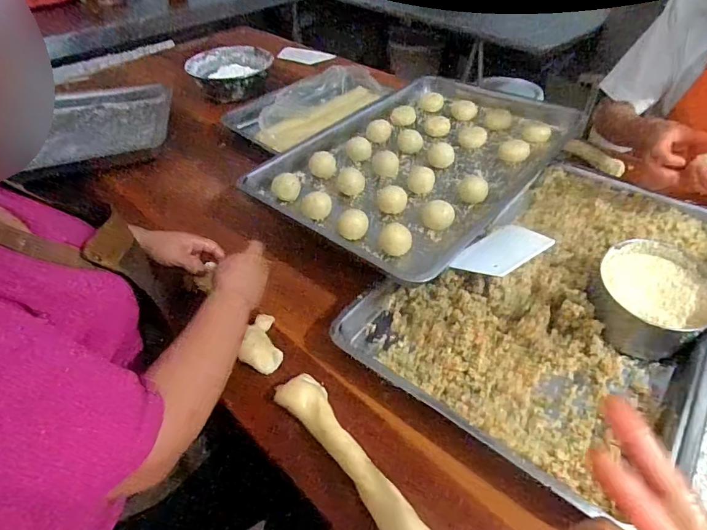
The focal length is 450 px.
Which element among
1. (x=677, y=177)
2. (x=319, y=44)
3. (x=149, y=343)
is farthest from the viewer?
(x=319, y=44)

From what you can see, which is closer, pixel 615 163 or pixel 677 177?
pixel 677 177

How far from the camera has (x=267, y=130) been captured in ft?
3.112

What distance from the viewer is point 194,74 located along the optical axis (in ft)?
3.634

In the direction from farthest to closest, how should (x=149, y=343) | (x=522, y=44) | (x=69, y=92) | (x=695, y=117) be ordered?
(x=522, y=44)
(x=69, y=92)
(x=695, y=117)
(x=149, y=343)

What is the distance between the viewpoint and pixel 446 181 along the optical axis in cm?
80.8

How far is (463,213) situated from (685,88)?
501 mm

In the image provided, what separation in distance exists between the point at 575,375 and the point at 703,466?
14.8 centimetres

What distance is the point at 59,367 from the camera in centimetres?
43.6

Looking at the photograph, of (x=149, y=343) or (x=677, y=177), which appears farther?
(x=677, y=177)

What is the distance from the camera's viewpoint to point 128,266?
534 millimetres

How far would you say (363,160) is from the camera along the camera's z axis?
852 millimetres

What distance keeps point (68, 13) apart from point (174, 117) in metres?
0.801

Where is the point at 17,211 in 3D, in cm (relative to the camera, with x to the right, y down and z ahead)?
(-36.2, -5.7, 48.5)

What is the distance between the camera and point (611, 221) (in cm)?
71.8

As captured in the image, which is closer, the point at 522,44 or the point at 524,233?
the point at 524,233

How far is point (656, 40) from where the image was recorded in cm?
83.0

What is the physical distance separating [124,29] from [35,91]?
142.9 cm

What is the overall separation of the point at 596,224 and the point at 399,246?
32.5 cm

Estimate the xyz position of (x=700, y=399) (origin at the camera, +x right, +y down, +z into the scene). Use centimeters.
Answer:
(38.0, 14.8, 49.3)

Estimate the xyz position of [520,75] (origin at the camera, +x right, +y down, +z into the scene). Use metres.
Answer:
(0.658, -0.745, 1.776)

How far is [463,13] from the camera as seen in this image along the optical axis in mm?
1732

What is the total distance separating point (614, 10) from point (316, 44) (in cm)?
115.3
